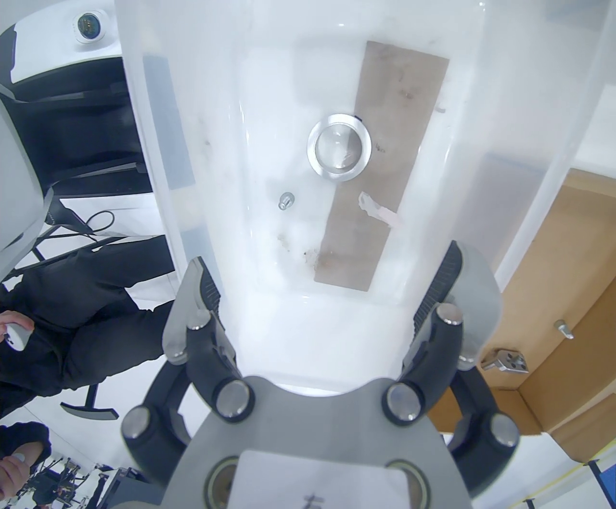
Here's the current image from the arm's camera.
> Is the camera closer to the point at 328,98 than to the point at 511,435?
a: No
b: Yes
a: No
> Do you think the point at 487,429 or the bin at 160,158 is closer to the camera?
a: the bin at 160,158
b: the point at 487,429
b: the point at 487,429
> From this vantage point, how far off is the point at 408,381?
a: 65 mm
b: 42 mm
a: 65 mm
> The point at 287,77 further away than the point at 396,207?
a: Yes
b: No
b: No
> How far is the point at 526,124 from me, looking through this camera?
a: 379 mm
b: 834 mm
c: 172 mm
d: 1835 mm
c: 172 mm
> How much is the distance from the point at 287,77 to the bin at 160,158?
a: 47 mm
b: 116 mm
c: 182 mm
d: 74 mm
b: 116 mm
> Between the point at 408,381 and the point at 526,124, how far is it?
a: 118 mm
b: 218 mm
b: 218 mm
